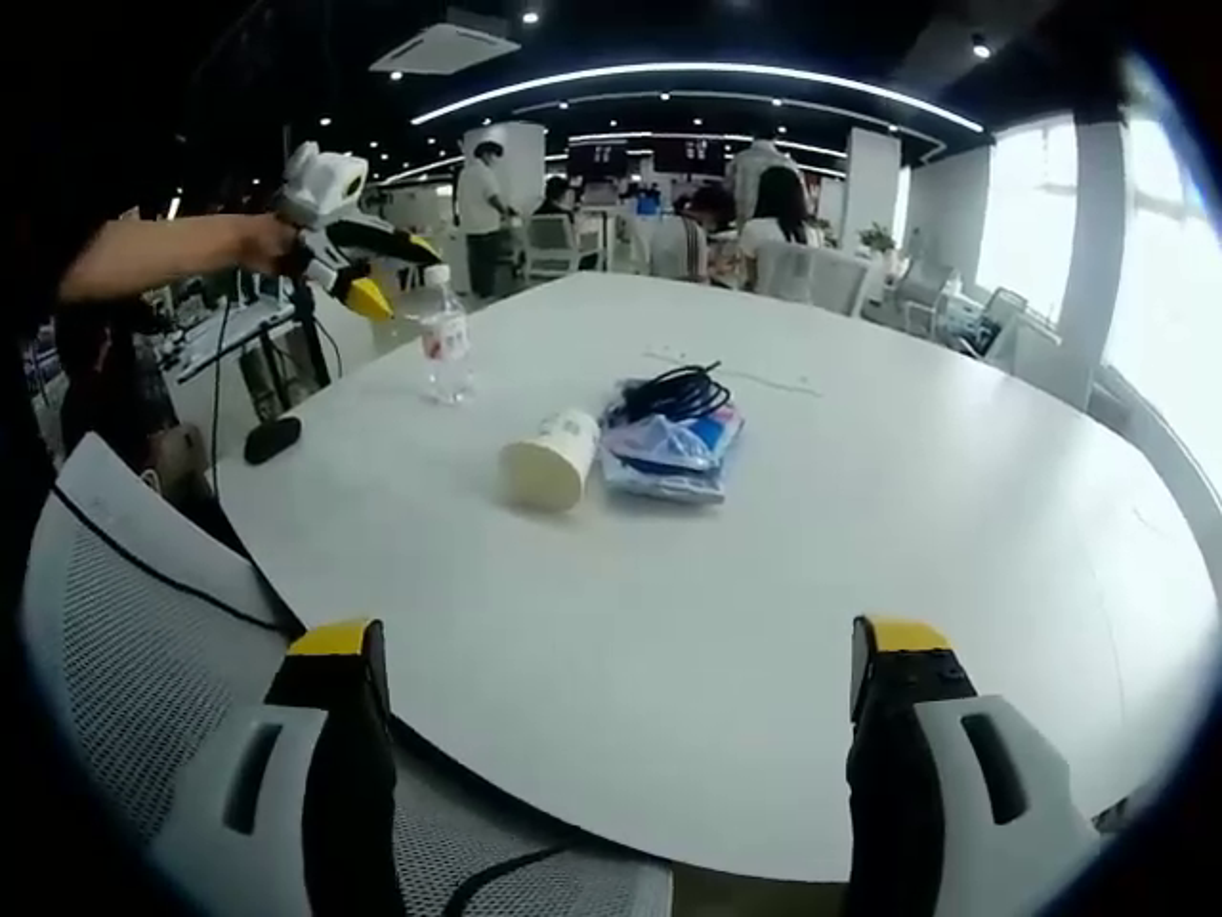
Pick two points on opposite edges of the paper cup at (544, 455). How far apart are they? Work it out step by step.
Actual size ≈ 6.8 cm
Edges: (509, 443), (588, 471)
Apparent size = √((588 − 509)² + (471 − 443)²) = 84 px
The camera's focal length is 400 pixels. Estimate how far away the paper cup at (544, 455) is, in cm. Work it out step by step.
Depth = focal length × actual size / apparent size = 400 × 6.8 / 84 = 32.4 cm
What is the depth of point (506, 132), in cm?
420.8
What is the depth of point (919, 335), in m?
1.977
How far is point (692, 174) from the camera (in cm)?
260.4
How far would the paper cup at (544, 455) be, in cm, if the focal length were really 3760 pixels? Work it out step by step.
Depth = focal length × actual size / apparent size = 3760 × 6.8 / 84 = 304.4 cm
